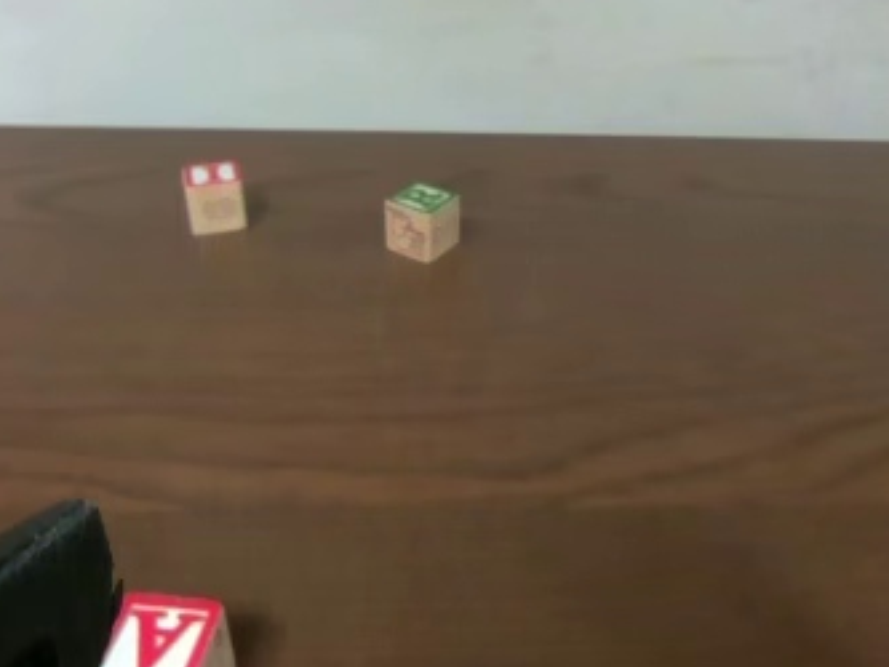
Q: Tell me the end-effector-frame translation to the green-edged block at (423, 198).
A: left: 5.3 centimeters, then down: 9.8 centimeters, then forward: 36.4 centimeters
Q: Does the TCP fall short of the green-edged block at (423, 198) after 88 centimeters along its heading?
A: no
